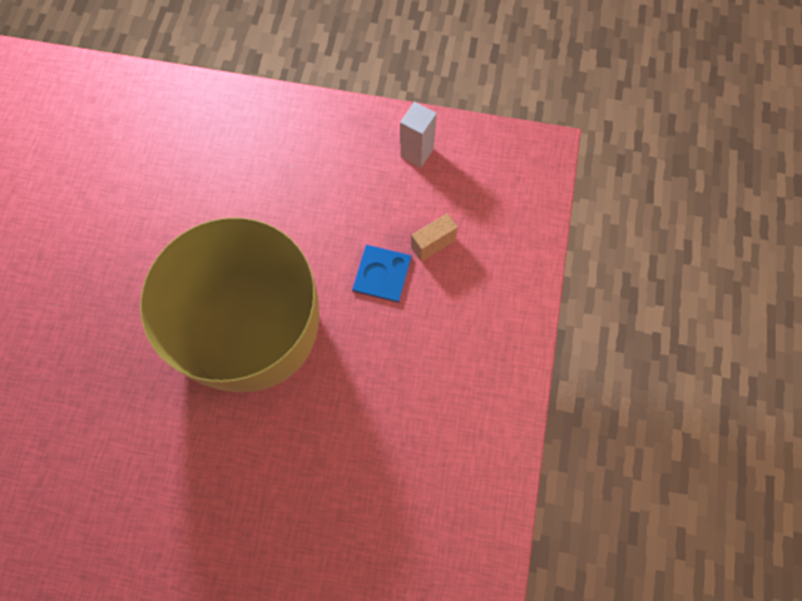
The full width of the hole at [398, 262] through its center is 0.017 meters.
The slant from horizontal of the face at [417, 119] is 0°.
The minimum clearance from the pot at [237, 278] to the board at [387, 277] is 0.056 meters.
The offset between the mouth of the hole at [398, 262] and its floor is 0.005 meters.
